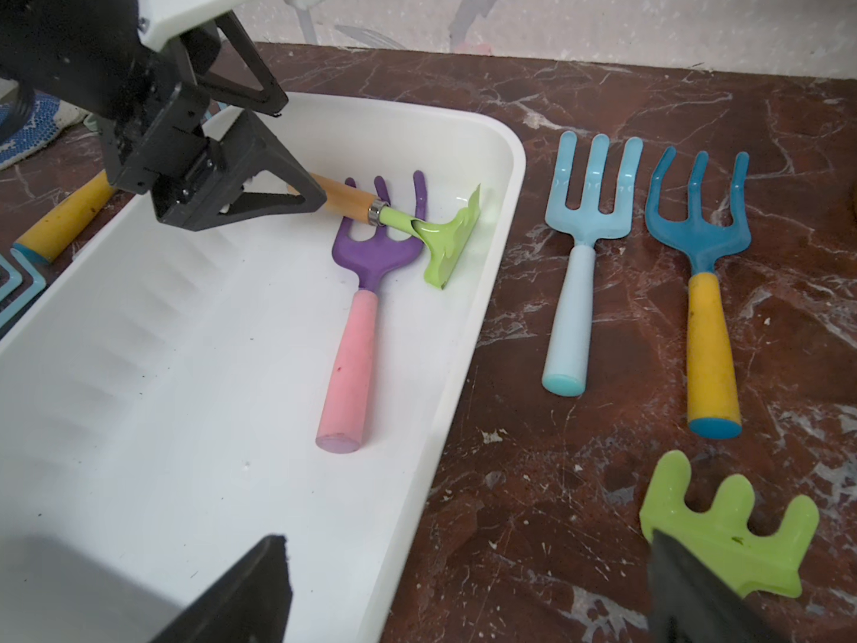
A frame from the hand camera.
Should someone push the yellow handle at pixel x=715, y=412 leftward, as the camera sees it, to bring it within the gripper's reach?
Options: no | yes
yes
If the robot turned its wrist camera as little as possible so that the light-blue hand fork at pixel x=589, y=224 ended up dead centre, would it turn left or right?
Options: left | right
right
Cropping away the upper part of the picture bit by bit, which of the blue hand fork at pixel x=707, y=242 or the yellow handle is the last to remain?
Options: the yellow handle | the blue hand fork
the yellow handle
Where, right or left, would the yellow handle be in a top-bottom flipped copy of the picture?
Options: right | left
right
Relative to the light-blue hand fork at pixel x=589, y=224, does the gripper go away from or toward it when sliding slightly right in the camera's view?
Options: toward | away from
toward
